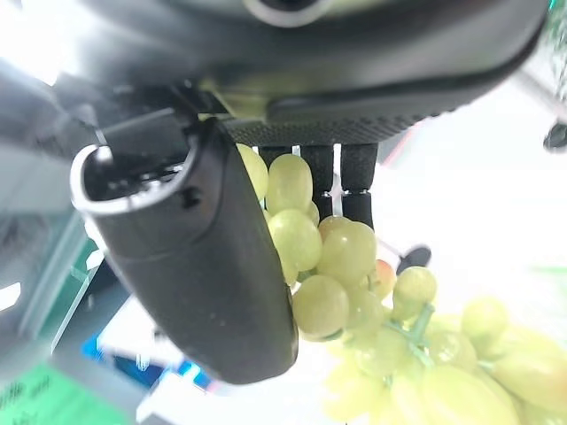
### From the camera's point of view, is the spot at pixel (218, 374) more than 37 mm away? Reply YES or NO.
YES

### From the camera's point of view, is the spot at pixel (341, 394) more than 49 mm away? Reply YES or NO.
YES

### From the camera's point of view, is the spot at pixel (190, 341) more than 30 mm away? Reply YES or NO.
YES

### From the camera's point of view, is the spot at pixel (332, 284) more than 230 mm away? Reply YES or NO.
NO

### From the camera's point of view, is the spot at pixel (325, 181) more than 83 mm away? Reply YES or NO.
YES

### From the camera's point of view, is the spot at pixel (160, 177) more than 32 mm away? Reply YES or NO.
YES

